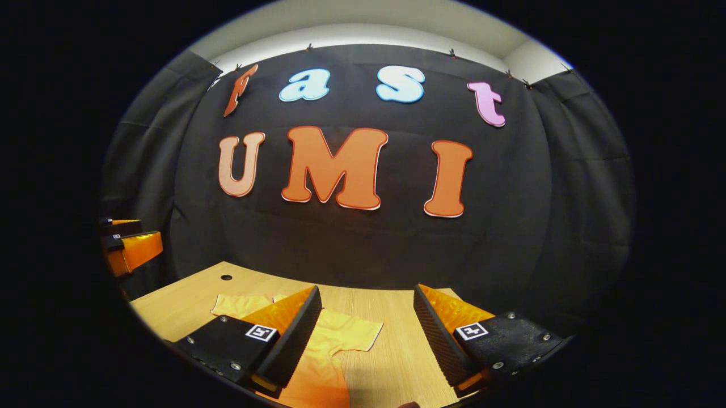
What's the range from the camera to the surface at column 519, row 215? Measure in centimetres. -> around 63 centimetres
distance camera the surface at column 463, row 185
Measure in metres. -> around 0.61 metres
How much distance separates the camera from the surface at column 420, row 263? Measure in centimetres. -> around 66 centimetres
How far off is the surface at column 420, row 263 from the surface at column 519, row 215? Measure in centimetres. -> around 56 centimetres
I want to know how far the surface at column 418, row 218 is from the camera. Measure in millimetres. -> around 634 millimetres
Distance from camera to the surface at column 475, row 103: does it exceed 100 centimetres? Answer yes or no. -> no
